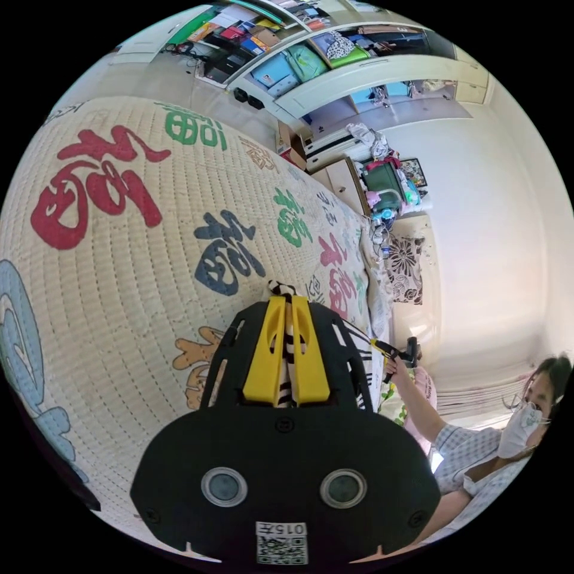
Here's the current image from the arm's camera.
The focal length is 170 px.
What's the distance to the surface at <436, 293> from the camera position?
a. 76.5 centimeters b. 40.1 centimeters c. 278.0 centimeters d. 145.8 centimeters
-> d. 145.8 centimeters
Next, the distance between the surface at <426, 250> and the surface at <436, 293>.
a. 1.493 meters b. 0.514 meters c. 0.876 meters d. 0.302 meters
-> b. 0.514 meters
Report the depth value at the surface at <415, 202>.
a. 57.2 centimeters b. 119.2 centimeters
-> b. 119.2 centimeters
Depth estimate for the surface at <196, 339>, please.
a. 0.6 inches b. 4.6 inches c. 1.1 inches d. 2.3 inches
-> b. 4.6 inches
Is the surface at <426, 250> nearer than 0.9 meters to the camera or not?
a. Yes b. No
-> b. No
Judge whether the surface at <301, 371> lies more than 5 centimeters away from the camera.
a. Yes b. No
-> a. Yes
